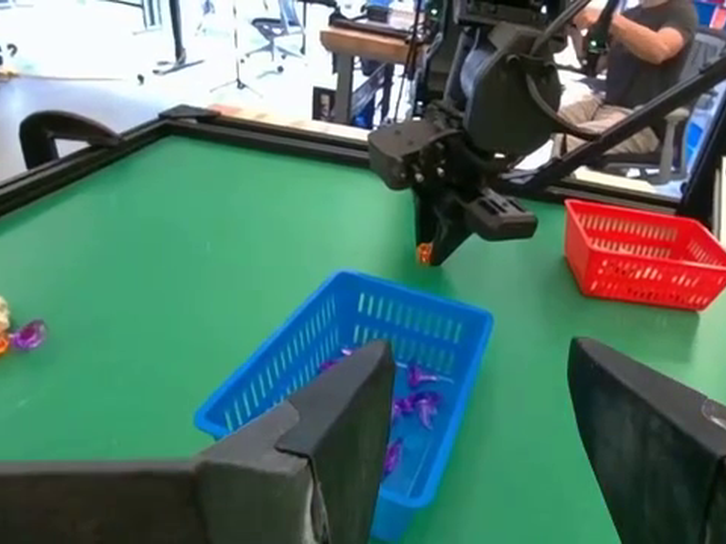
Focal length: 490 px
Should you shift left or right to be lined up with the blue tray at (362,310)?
left
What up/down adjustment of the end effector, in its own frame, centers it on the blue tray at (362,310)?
down 8.5 cm
